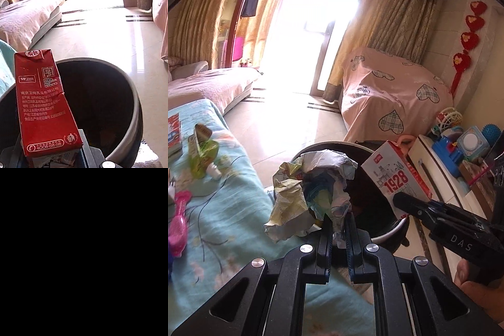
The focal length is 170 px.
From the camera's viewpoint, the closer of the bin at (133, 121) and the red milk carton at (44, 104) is the red milk carton.
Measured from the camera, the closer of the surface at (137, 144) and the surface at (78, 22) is the surface at (137, 144).
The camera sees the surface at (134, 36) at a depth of 1.366 m.
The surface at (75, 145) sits 0.090 m from the camera.
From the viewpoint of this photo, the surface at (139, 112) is 0.174 m away.
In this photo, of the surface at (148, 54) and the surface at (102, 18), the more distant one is the surface at (102, 18).
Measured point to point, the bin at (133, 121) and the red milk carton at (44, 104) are 0.095 m apart.
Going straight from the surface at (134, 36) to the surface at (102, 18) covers 0.609 m.
